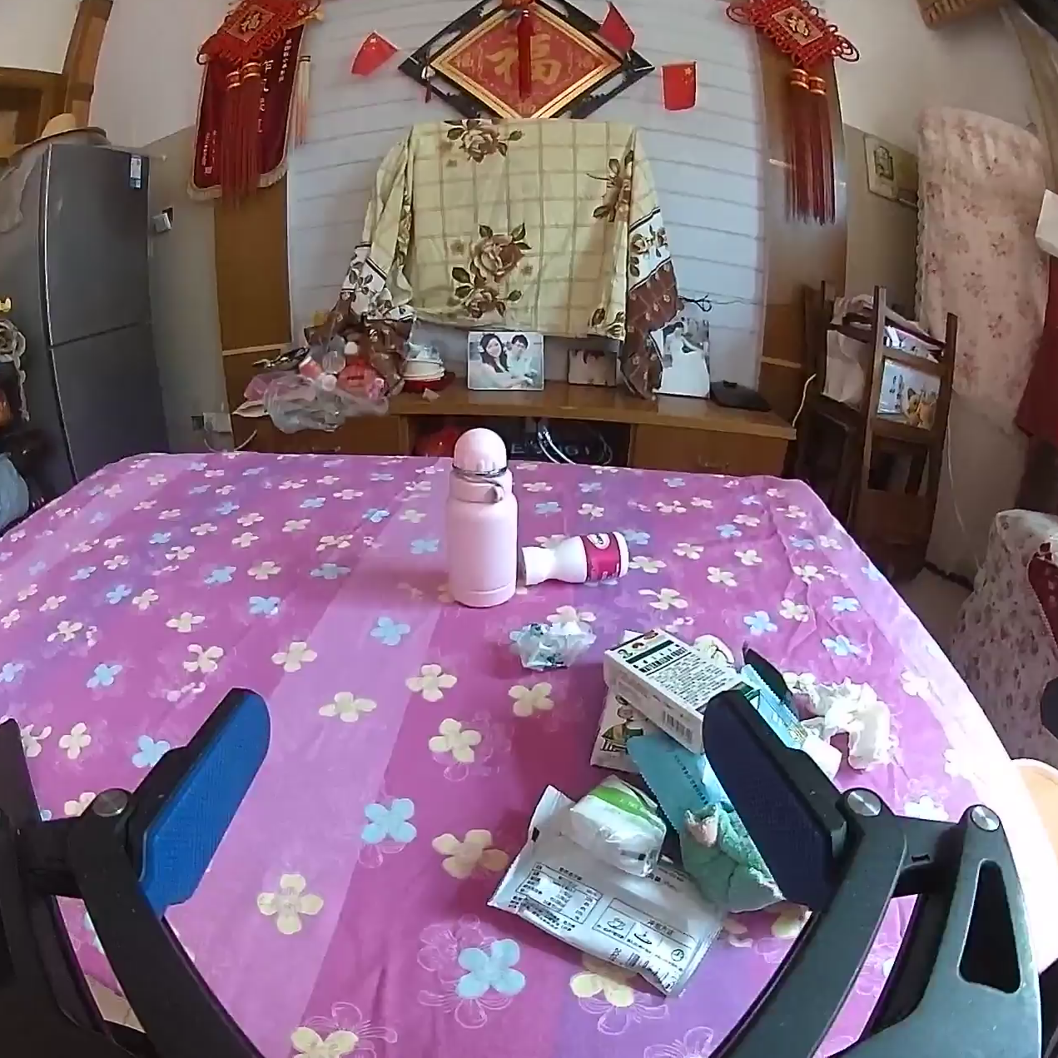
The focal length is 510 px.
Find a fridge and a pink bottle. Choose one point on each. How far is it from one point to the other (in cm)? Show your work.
Fridge: at (92, 296), depth: about 116.9 cm
Pink bottle: at (481, 504), depth: about 45.4 cm
Gap across the image: about 151.3 cm
Depth gap = 116.9 - 45.4 = 71.5 cm
Total distance = sqrt(gap across the image^2 + depth gap^2) = sqrt(151.3^2 + 71.5^2) = 167.3 cm
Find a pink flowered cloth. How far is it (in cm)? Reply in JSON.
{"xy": [171, 582], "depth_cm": 53.5}
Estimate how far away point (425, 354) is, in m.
1.593
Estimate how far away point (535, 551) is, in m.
0.525
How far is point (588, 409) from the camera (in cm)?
148.8
